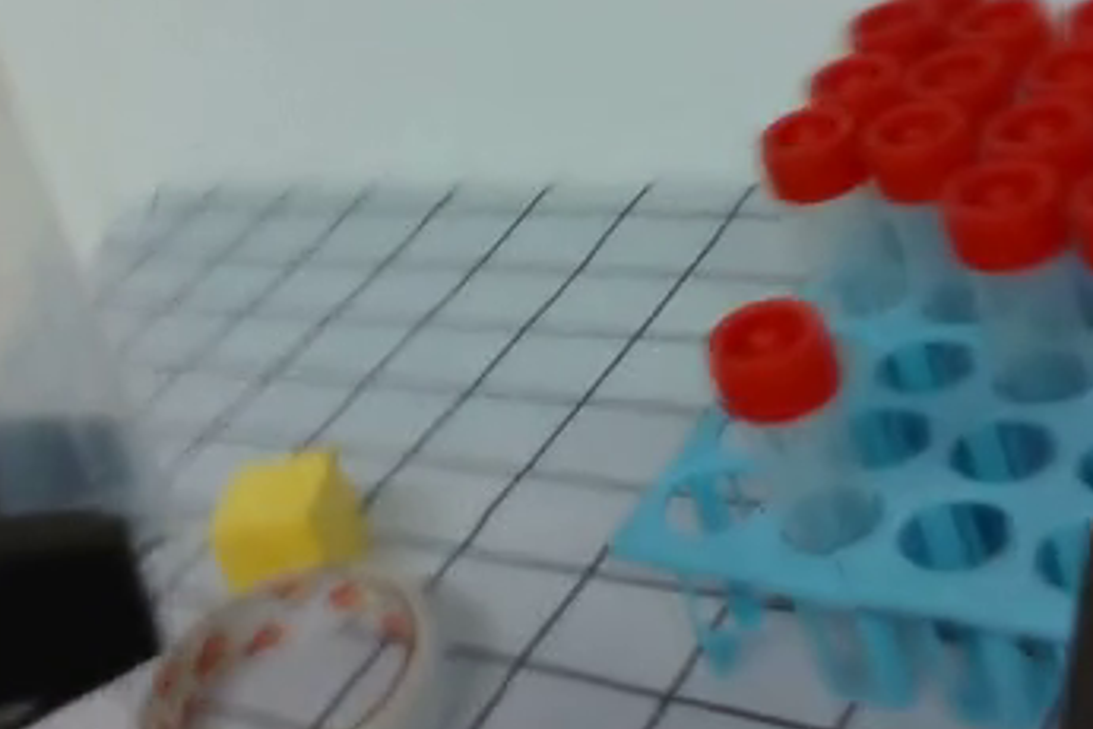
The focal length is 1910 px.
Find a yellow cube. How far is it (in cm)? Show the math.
Pixel: (289, 511)
Opposite edges: (213, 535), (356, 496)
Apparent span = sqrt((356 - 213)^2 + (535 - 496)^2) = 148 px
Physical span: about 4.6 cm
Distance from the camera = focal length * physical span / apparent span = 1910 * 4.6 / 148 = 59.4 cm
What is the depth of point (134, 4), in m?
0.856
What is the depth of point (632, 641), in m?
0.519
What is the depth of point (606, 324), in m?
0.663
